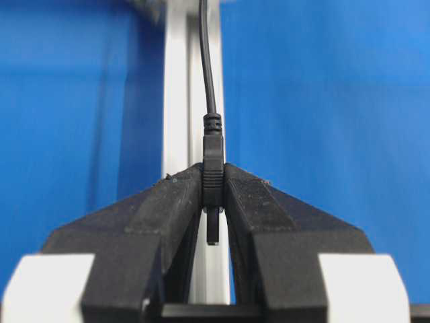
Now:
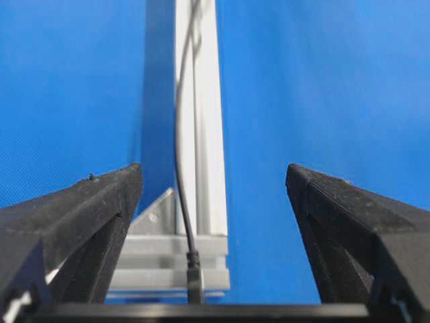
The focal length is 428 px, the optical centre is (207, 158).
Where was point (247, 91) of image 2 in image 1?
hidden
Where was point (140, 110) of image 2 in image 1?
hidden
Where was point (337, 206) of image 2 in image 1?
on the gripper
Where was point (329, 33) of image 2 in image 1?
[406, 134]
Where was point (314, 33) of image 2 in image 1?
[383, 134]
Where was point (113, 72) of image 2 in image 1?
hidden
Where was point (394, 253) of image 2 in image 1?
on the gripper
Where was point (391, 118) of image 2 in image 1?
out of view
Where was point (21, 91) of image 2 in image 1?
out of view
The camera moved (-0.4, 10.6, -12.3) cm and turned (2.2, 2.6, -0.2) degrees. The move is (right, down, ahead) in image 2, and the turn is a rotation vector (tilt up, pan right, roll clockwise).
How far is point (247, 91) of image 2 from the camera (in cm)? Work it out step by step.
Match in image 1: hidden, so can't triangulate
Depth by eye ≈ 32.5 cm
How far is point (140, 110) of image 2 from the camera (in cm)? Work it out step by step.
Match in image 1: hidden, so can't triangulate
Depth by eye ≈ 30.2 cm
